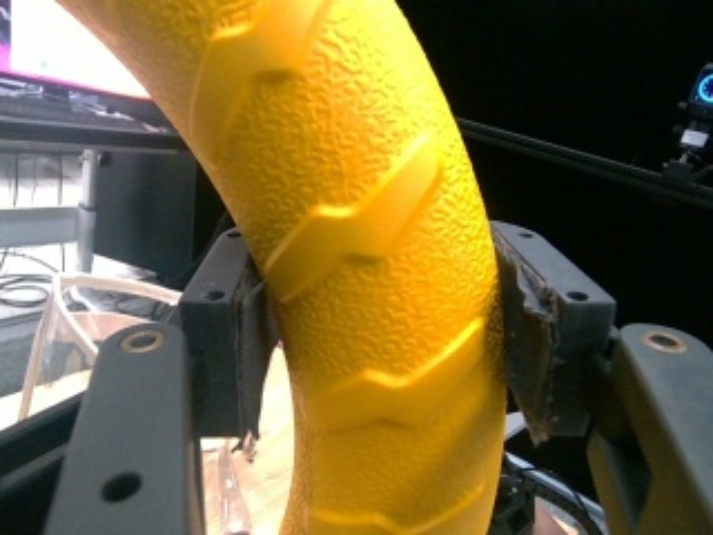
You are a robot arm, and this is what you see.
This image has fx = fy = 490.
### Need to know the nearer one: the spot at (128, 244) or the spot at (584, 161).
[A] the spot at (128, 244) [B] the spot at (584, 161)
B

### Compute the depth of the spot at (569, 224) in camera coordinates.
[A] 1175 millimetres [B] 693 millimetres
A

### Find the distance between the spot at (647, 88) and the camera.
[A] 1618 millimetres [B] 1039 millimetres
B

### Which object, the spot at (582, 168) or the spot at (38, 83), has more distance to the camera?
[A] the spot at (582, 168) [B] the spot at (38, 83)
B

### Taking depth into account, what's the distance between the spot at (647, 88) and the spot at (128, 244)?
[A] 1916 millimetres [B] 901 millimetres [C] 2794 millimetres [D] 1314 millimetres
A

